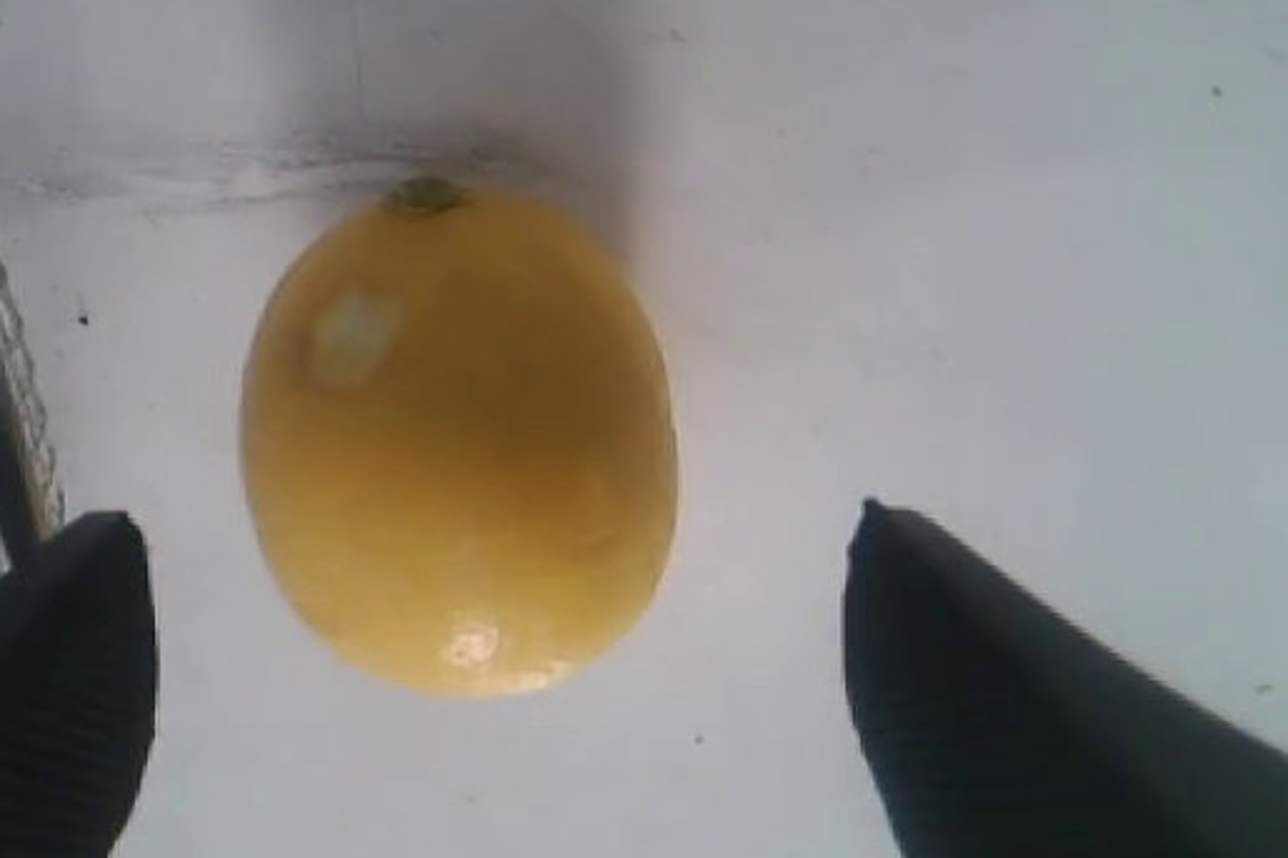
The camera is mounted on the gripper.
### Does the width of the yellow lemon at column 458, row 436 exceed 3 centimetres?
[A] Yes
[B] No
A

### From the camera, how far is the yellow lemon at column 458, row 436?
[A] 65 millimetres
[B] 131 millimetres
B

